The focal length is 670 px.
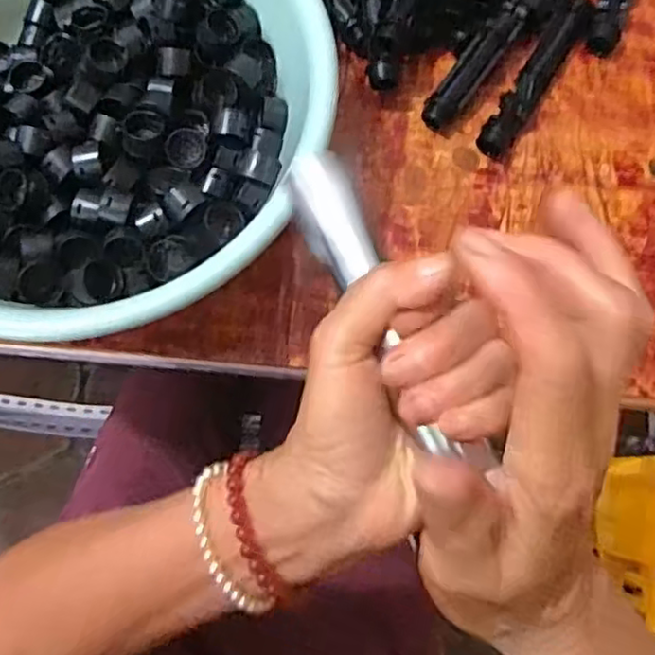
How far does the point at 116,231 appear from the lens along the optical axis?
1.253 ft

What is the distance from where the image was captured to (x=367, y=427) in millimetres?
242

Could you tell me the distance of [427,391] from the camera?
23.9cm

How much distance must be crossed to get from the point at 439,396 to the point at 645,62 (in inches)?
15.63

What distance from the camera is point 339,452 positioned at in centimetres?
24.1

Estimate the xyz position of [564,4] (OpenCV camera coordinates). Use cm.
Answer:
(17.6, -24.3, 47.7)

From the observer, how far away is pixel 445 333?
0.796 ft

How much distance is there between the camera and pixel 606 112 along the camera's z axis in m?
0.49

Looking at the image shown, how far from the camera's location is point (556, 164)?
1.565 ft

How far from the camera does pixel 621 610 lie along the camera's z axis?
0.26 meters

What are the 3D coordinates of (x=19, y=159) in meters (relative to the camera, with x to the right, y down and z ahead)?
(-0.185, -0.103, 0.384)

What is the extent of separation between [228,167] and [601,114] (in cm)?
27.9

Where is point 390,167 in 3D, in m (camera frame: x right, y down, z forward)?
(0.044, -0.118, 0.469)

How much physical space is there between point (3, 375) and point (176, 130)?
80.2 centimetres

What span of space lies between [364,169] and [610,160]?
0.586 feet

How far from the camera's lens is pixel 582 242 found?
212mm
